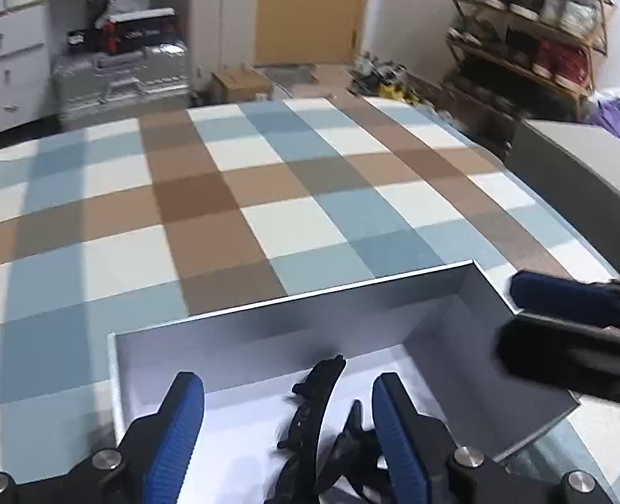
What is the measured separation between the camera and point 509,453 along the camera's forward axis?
12.1 cm

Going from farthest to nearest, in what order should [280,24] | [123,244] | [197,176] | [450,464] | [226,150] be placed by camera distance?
[280,24] → [226,150] → [197,176] → [123,244] → [450,464]

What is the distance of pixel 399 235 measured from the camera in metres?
0.315

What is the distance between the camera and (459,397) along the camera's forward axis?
8.10 inches

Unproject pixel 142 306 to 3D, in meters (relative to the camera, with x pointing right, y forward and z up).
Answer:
(-0.103, 0.230, -0.033)

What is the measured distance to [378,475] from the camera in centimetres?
15.1

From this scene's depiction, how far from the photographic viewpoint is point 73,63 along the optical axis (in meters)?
1.027

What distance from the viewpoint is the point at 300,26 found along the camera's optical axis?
2.024 metres

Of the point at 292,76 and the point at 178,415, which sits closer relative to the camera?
the point at 178,415

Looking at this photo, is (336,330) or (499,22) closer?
(336,330)

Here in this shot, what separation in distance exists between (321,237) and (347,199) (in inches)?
2.44

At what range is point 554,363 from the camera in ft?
0.289

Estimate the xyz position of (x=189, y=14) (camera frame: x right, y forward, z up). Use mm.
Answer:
(-433, 1262, 906)

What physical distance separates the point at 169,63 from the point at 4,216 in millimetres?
1085

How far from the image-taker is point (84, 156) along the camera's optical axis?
0.362 m

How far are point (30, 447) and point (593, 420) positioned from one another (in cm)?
34.0

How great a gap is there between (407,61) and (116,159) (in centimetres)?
213.9

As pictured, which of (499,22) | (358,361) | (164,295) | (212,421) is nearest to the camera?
(212,421)

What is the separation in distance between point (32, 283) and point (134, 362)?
0.470ft

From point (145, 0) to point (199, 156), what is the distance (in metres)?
1.386

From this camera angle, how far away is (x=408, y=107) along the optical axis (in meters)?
0.563

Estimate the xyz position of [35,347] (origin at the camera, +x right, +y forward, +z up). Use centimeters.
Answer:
(-16.5, 19.4, -5.5)

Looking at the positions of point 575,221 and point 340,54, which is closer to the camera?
point 575,221
